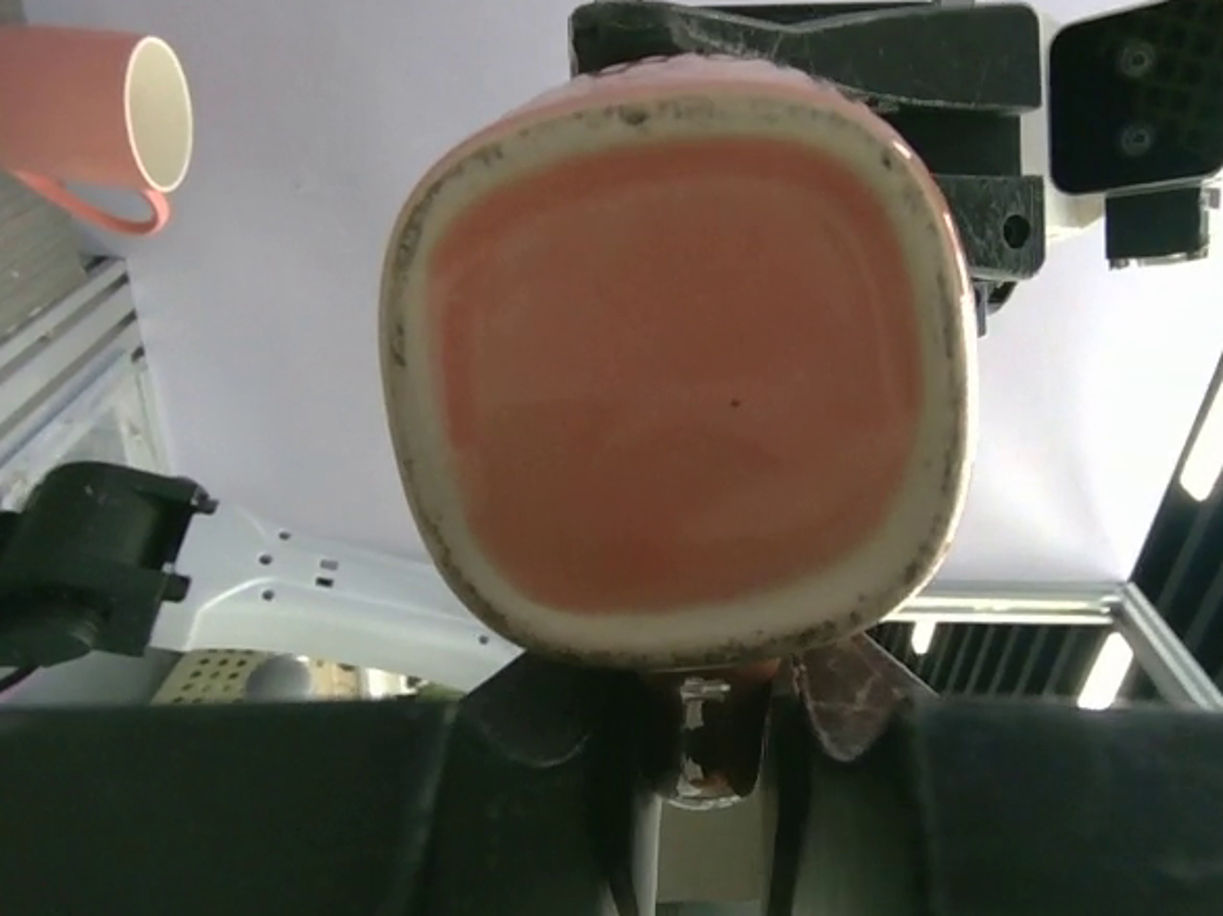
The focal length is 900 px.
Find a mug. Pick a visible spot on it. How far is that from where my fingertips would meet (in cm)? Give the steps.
Where the fingertips would meet: pixel (698, 549), depth ≈ 14.9 cm
Mug: pixel (57, 103), depth ≈ 45.6 cm
Ahead = object depth - fingertip depth = 45.6 - 14.9 = 30.7 cm
Right of the fingertips ≈ -33.5 cm
Down from the fingertips ≈ -19.0 cm
Distance = √(ahead² + right² + down²) = √(30.7² + (-33.5)² + (-19.0)²) = 49.3 cm
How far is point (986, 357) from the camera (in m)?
0.791
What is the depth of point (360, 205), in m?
0.666
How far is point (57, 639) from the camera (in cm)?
39.3
